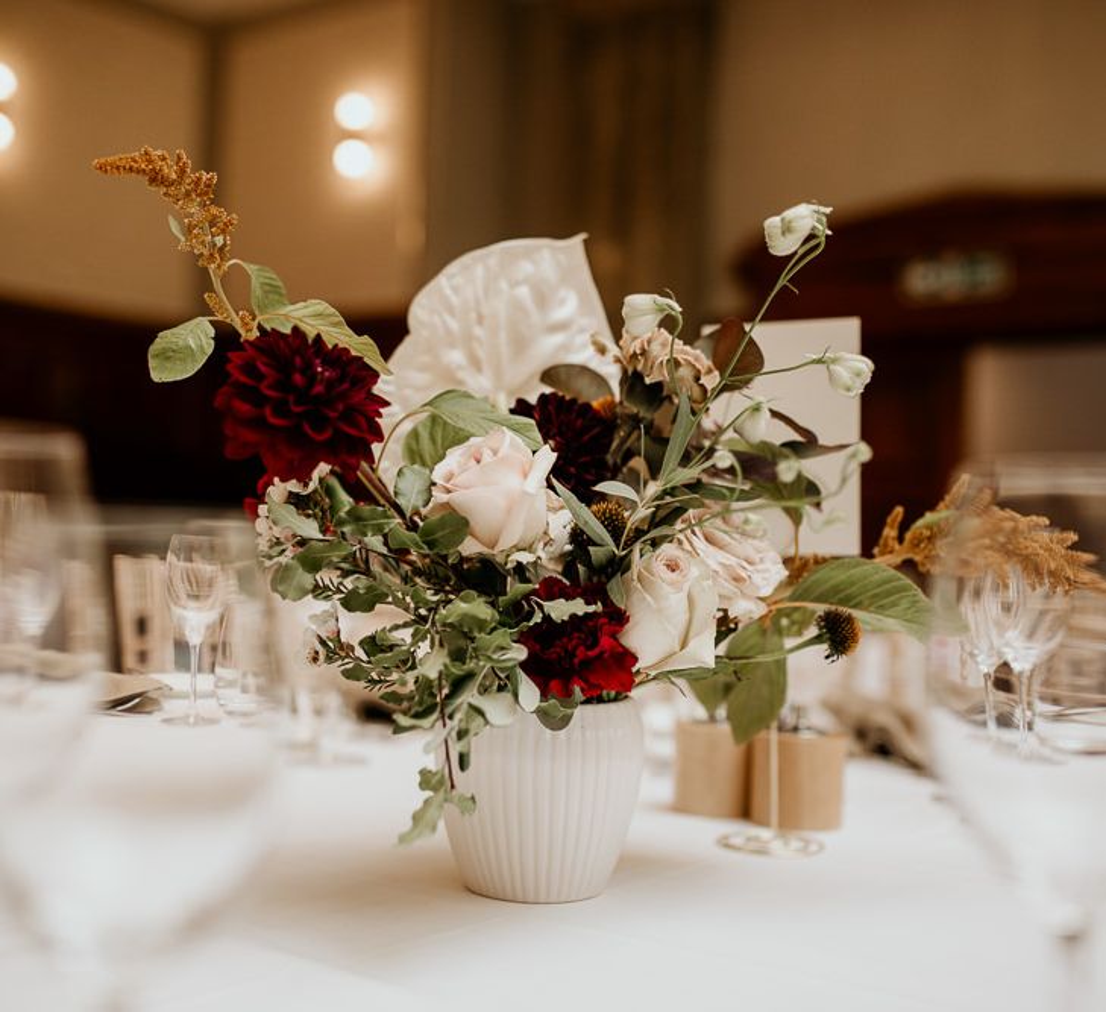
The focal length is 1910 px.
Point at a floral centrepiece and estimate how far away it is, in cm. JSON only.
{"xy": [528, 507], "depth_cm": 107.5}
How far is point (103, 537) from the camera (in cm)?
86.2
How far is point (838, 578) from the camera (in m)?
1.214
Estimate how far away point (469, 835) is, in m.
1.159
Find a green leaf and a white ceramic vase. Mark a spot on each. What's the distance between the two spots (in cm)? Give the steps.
Green leaf: at (868, 595), depth: about 120.5 cm
White ceramic vase: at (549, 804), depth: about 114.0 cm
Offset across the image: about 23.6 cm
Depth offset = 120.5 - 114.0 = 6.5 cm
Total distance = sqrt(offset across the image^2 + depth offset^2) = sqrt(23.6^2 + 6.5^2) = 24.5 cm
